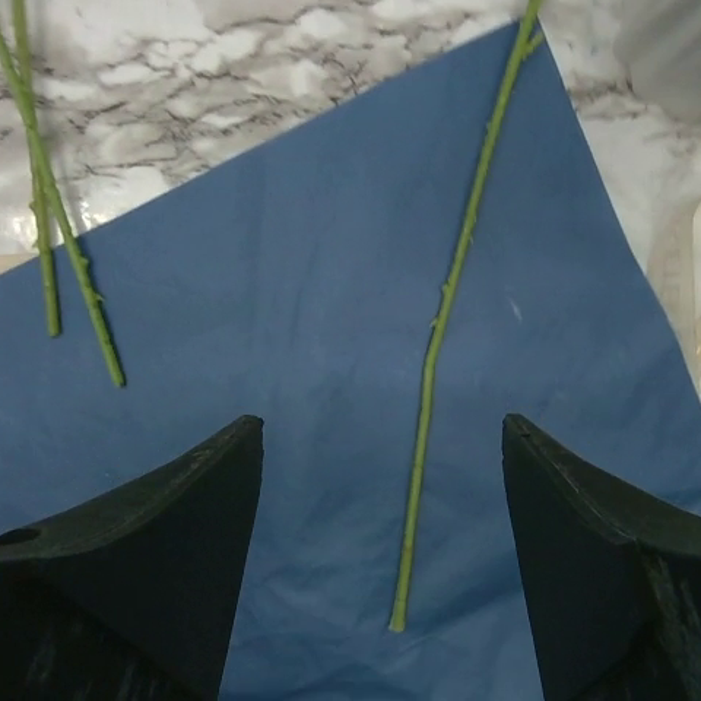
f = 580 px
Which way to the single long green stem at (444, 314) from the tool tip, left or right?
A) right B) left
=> A
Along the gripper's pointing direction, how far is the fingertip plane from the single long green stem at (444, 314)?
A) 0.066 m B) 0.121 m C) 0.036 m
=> B
